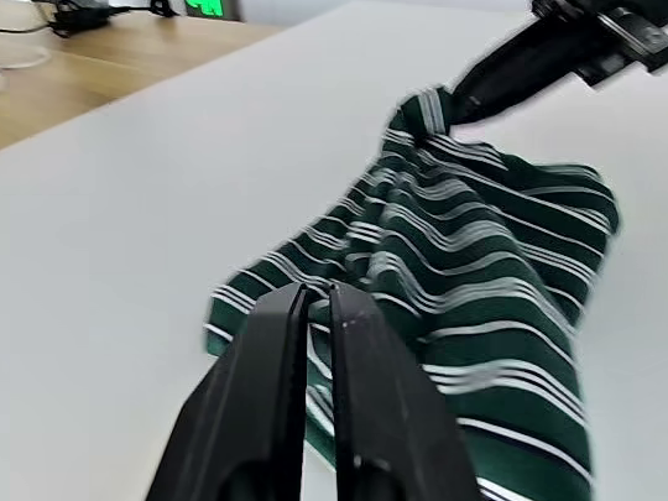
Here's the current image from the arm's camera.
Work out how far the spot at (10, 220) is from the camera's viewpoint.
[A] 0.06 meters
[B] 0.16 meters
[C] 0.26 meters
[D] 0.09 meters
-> [C]
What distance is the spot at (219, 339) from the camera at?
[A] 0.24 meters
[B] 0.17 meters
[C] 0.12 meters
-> [B]
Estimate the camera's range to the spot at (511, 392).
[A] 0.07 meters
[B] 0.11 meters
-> [B]
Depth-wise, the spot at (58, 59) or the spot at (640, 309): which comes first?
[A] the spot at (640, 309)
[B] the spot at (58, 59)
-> [A]
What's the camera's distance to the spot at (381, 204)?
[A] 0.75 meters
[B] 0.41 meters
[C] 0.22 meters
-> [C]
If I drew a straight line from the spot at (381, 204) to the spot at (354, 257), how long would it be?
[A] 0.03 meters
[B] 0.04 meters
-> [B]
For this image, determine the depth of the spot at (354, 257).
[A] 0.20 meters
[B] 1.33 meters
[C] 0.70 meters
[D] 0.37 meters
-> [A]
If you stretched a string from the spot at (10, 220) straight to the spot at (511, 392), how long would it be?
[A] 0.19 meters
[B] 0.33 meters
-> [B]
